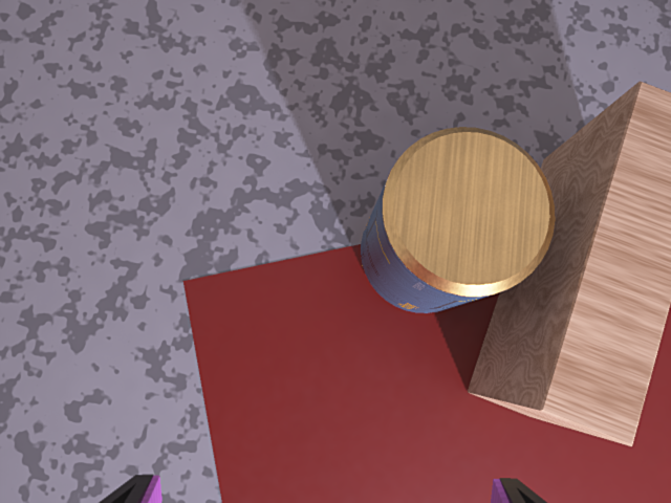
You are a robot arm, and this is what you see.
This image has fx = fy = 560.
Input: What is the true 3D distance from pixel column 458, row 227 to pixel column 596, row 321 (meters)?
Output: 0.068
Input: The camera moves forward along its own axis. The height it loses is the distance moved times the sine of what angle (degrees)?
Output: 80
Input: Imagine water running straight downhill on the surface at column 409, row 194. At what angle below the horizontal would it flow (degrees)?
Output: 0
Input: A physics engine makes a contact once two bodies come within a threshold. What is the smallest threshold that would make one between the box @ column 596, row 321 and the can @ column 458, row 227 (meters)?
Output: 0.016
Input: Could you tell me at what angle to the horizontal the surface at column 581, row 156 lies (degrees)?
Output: 90
